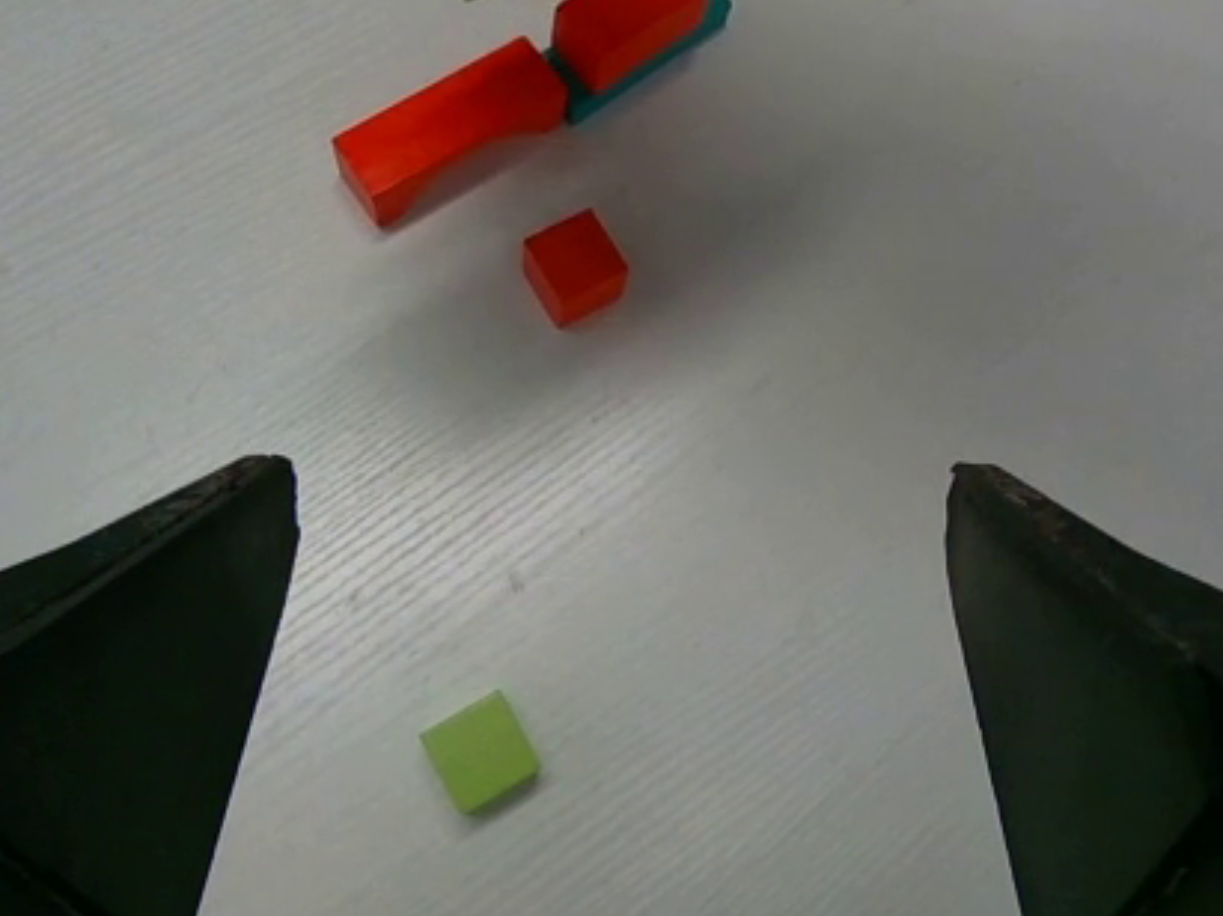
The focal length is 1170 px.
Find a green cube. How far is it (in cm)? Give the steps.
Position in the image: (483, 753)
Edge pixels: (460, 714), (506, 797)
Apparent size = √((506 - 460)² + (797 - 714)²) = 95 px
Actual size ≈ 2.6 cm
Distance = focal length × actual size / apparent size = 1170 × 2.6 / 95 = 32.0 cm
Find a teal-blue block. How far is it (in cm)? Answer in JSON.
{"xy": [581, 105], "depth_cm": 40.4}
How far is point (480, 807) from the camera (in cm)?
32.5
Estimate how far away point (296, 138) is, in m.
0.398
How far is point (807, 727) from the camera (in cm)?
35.9
